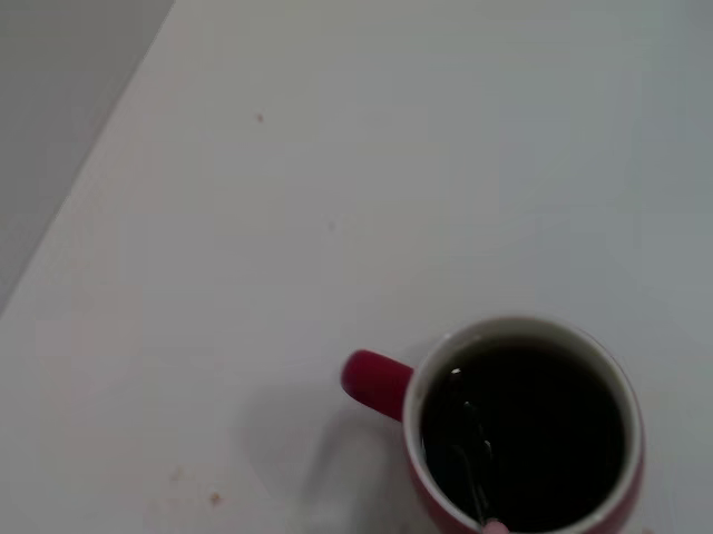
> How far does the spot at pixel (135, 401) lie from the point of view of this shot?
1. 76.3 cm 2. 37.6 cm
2
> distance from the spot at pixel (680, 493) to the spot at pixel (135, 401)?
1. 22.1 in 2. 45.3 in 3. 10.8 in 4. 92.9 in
3
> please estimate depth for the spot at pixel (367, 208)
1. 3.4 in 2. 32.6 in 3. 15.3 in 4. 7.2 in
3
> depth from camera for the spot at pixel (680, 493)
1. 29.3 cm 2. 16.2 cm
1
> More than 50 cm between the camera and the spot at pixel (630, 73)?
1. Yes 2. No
2
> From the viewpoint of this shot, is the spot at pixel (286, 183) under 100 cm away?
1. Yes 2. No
1
